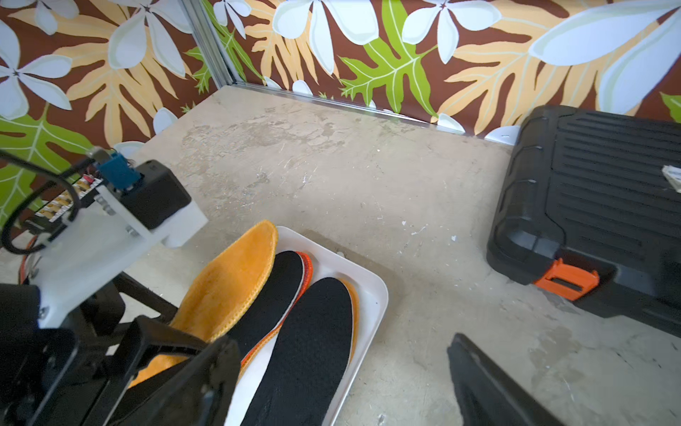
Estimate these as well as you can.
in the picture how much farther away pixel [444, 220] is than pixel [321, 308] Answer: about 8.3 centimetres
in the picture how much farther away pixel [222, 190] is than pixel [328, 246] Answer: about 9.0 centimetres
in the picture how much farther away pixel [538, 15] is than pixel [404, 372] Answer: about 6.9 centimetres
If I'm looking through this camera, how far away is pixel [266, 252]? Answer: about 22.6 centimetres
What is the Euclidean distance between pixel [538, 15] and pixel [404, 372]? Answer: about 46.5 centimetres
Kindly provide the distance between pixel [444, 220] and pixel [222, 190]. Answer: about 39.0 centimetres
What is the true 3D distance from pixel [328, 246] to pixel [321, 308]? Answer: about 9.8 centimetres
